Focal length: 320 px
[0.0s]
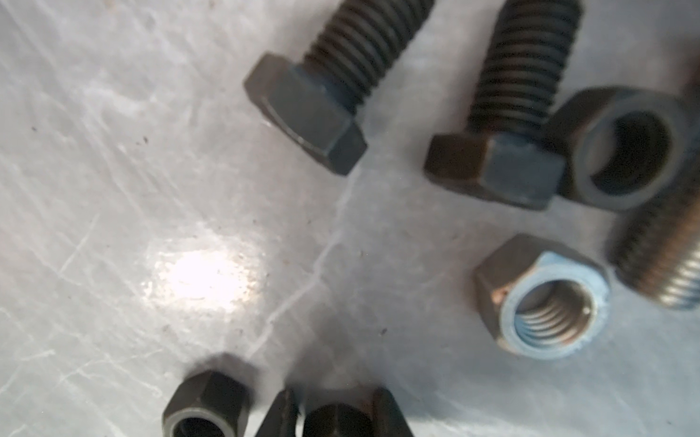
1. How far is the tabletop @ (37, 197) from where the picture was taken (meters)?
Depth: 0.075 m.
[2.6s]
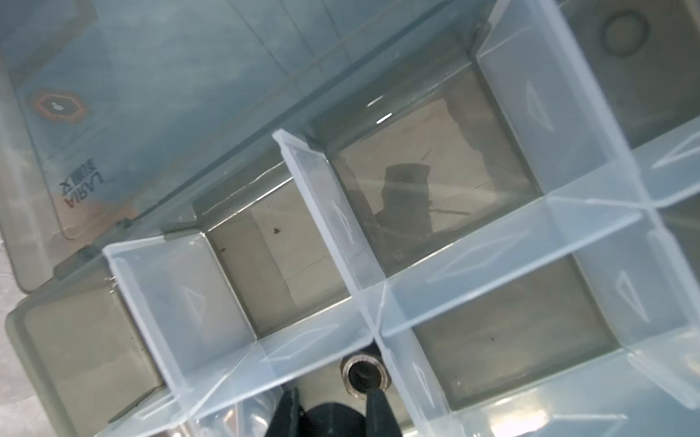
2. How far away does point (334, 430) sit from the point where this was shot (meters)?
Approximately 0.086 m.
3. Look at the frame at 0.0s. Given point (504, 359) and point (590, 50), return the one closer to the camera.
Point (590, 50) is closest.
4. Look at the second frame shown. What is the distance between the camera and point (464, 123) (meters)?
0.137 m, roughly.
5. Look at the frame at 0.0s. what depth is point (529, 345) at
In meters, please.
It's about 0.074 m away.
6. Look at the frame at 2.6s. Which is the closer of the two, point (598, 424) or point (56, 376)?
It's point (598, 424).
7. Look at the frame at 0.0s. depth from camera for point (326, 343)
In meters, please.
0.088 m or so.
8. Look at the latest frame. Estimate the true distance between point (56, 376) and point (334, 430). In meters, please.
Roughly 0.137 m.
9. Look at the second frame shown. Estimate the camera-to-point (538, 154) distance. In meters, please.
Depth: 0.125 m.
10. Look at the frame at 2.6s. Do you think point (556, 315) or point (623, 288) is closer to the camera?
Point (623, 288), it seems.
